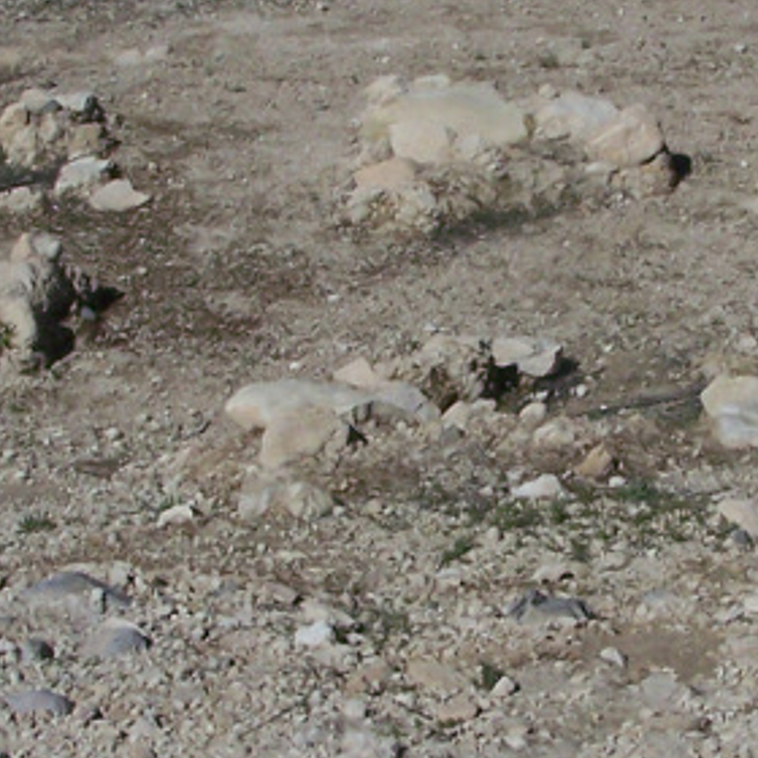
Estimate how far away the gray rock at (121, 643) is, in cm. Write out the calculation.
Opposite edges: (82, 649), (148, 636)
Physical span ≈ 21.5 cm
Span in pixels = √((148 − 82)² + (649 − 636)²) = 67 px
Focal length ≈ 1980 px
Distance = focal length × physical span / span in pixels = 1980 × 21.5 / 67 = 635.4 cm
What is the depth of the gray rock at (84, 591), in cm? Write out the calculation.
Opposite edges: (27, 586), (129, 601)
Physical span ≈ 34.7 cm
Span in pixels = √((129 − 27)² + (601 − 586)²) = 103 px
Distance = focal length × physical span / span in pixels = 1980 × 34.7 / 103 = 667.0 cm
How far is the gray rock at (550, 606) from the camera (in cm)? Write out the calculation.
Opposite edges: (504, 611), (596, 617)
Physical span ≈ 29.5 cm
Span in pixels = √((596 − 504)² + (617 − 611)²) = 92 px
Distance = focal length × physical span / span in pixels = 1980 × 29.5 / 92 = 634.9 cm
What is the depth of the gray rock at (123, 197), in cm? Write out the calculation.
Opposite edges: (86, 200), (150, 197)
Physical span ≈ 33.0 cm
Span in pixels = √((150 − 86)² + (200 − 197)²) = 64 px
Distance = focal length × physical span / span in pixels = 1980 × 33.0 / 64 = 1020.9 cm
